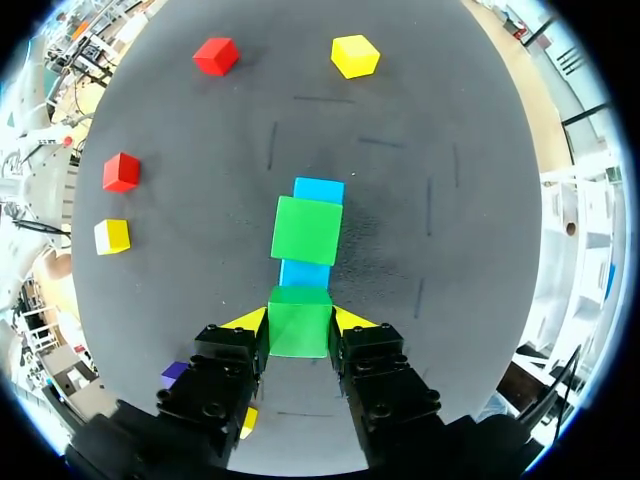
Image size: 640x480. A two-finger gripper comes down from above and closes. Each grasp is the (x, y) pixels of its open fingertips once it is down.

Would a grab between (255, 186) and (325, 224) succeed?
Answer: No

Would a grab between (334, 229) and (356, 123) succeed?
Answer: No

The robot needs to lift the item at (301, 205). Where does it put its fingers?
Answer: [[266, 224], [352, 237]]

